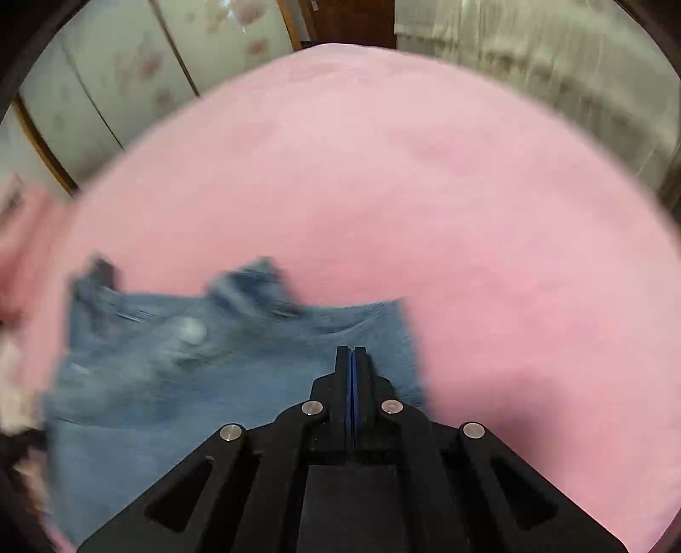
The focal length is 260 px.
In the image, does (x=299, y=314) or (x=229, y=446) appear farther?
(x=299, y=314)

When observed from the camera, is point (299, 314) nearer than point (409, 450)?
No

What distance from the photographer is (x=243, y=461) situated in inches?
2.26

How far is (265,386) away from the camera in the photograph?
12.3 centimetres

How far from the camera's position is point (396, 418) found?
0.07m

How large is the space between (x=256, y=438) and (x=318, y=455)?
20 mm

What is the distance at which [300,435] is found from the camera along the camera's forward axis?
6.4cm

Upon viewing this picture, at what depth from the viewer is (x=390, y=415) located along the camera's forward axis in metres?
0.07

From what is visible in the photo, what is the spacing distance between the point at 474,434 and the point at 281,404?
9.1 centimetres

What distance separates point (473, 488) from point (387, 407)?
0.04 meters

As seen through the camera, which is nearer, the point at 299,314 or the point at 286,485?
the point at 286,485

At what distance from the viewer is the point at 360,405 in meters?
0.08

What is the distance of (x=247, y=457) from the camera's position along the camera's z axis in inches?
2.37

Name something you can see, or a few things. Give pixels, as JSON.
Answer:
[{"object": "bed stand floral wardrobe doors", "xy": [127, 72]}, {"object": "light curtain", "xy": [531, 55]}]

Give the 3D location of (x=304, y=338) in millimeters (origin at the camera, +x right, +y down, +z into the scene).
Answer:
(-21, 27, 138)

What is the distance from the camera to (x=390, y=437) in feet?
0.22

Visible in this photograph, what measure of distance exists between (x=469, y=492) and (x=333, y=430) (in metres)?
0.04

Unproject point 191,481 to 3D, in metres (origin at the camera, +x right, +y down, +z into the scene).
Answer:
(-0.041, 0.052, 0.046)
